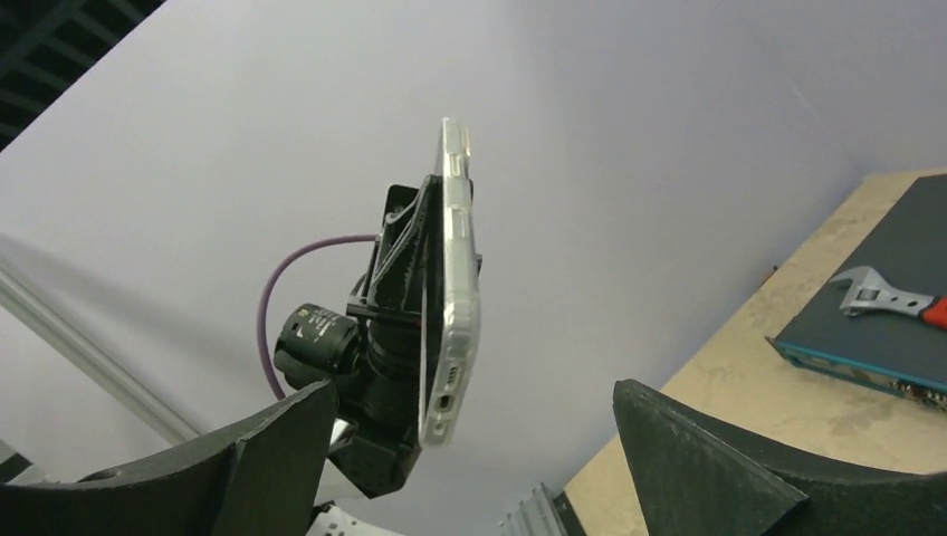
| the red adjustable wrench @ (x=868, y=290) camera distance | 51.6 cm. |
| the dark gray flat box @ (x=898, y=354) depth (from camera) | 45.1 cm. |
